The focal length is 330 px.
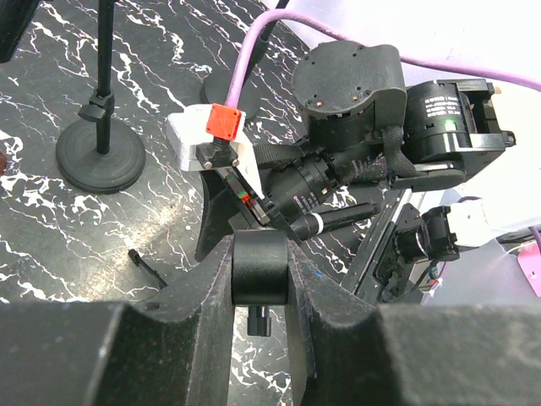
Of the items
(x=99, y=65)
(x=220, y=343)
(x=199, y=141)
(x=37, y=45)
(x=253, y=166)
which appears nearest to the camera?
(x=220, y=343)

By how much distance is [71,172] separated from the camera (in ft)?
1.412

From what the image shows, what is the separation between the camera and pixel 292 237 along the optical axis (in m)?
0.288

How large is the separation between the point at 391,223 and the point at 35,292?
601mm

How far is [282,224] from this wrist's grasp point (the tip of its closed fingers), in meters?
0.113

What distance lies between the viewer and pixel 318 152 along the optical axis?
27.2cm

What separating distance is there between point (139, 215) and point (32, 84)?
239 millimetres

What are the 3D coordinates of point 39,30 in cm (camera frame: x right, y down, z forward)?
(-33.9, -26.4, 49.2)

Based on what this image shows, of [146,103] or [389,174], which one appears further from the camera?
[146,103]

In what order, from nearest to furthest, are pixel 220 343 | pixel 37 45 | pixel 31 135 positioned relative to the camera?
pixel 220 343 < pixel 31 135 < pixel 37 45

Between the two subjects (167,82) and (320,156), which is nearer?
(320,156)

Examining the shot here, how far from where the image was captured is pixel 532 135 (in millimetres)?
254

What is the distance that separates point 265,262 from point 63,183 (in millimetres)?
415

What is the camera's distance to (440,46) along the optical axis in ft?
2.053

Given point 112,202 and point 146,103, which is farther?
point 146,103

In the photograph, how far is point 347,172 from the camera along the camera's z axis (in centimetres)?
27.6

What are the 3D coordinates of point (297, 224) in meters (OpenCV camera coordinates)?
(0.051, 0.029, 0.514)

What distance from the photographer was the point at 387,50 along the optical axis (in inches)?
8.15

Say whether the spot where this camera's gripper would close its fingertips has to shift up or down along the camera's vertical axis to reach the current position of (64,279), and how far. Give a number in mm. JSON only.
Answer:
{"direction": "down", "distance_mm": 72}

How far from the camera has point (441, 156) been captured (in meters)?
0.246

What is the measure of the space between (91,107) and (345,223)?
0.431 m

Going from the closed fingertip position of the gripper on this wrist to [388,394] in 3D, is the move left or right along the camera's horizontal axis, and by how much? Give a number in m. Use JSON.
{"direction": "right", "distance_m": 0.016}

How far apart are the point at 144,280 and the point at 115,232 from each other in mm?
76

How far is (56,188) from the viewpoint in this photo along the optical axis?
432mm

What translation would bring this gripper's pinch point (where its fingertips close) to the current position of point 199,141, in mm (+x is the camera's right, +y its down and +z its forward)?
(-38, -58, 58)

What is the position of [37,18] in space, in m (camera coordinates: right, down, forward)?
(-0.344, -0.285, 0.497)

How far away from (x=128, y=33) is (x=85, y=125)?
0.207 meters
